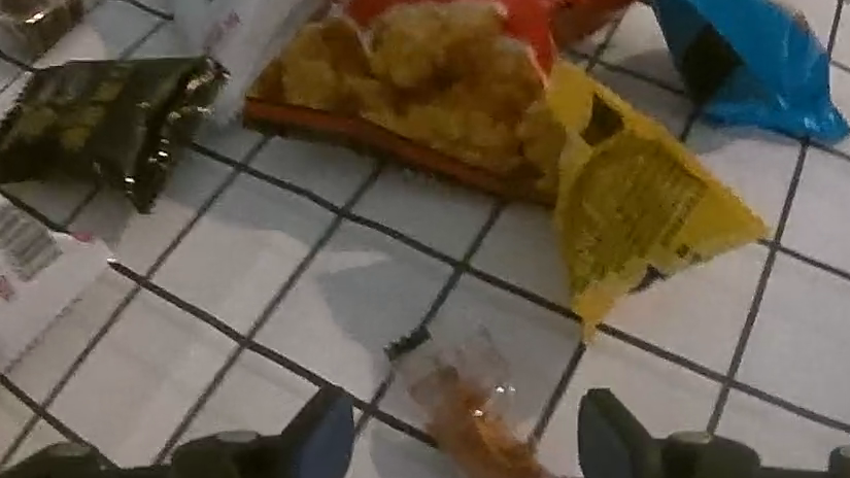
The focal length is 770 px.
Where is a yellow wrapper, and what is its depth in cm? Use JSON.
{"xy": [638, 209], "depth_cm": 17.4}
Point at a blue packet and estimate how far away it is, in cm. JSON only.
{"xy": [746, 56], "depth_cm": 19.4}
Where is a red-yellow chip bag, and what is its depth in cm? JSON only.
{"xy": [432, 65], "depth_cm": 19.7}
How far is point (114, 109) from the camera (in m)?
0.209
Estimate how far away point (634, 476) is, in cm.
9.2
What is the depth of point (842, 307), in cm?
20.0
